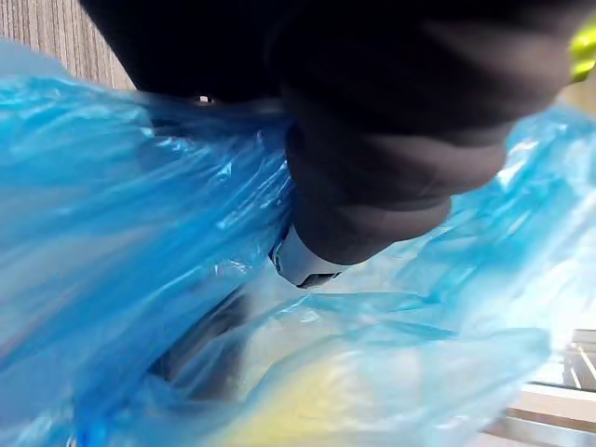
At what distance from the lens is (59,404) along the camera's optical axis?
0.119m

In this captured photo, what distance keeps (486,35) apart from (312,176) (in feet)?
0.147

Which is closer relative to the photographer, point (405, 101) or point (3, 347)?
point (405, 101)

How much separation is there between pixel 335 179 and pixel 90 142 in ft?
0.359

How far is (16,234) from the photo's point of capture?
11.7cm

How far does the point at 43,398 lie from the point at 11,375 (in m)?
0.015

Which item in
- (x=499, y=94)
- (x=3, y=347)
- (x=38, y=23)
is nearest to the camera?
(x=499, y=94)

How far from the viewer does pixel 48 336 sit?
116mm

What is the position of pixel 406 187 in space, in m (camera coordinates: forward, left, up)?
(0.061, -0.022, 0.010)

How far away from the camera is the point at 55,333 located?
4.61 inches

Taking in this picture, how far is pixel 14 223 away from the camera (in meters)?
0.120

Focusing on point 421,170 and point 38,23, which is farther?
point 38,23

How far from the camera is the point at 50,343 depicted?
0.117 meters

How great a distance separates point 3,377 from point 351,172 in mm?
152

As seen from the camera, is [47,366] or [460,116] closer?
[460,116]

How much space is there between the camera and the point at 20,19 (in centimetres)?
52.4

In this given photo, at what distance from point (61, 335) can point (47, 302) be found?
0.015m

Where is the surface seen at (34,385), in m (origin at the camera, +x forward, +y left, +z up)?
(0.114, 0.110, -0.062)

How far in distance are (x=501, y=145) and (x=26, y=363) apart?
177 mm

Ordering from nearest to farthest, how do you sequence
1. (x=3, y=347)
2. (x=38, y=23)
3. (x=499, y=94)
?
(x=499, y=94), (x=3, y=347), (x=38, y=23)

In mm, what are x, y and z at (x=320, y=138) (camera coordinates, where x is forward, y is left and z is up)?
(64, -4, 21)

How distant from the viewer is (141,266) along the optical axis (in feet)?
0.387

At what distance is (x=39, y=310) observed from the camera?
11.5 cm
